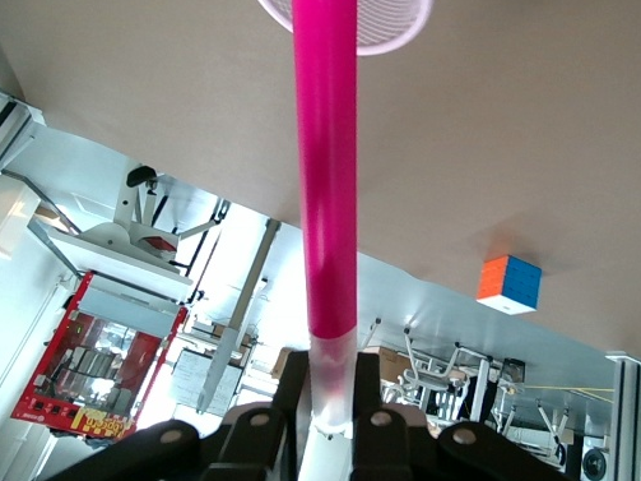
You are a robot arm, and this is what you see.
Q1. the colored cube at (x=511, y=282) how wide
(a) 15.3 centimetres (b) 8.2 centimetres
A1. b

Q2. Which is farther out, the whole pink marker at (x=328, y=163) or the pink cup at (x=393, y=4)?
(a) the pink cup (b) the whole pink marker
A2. a

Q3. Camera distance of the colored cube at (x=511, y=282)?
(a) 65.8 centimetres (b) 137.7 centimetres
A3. a

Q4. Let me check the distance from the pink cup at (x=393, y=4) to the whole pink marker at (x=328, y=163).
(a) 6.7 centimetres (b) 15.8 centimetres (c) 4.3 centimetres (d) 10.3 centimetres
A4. b

